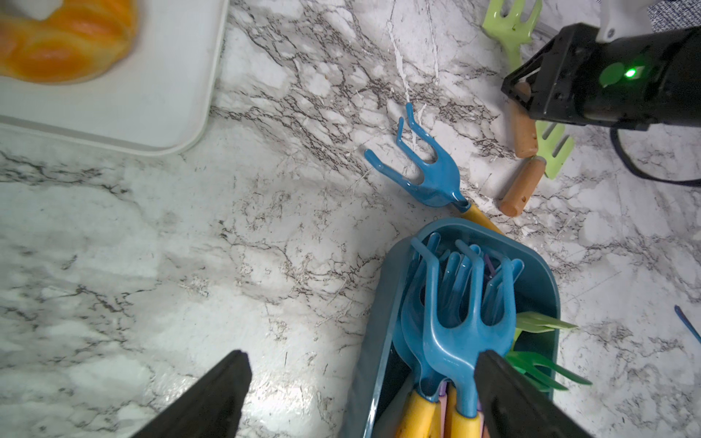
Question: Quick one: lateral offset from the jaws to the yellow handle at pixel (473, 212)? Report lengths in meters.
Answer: right 0.118 meters

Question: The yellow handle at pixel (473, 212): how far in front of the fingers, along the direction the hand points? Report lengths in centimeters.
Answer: 16.6 centimeters

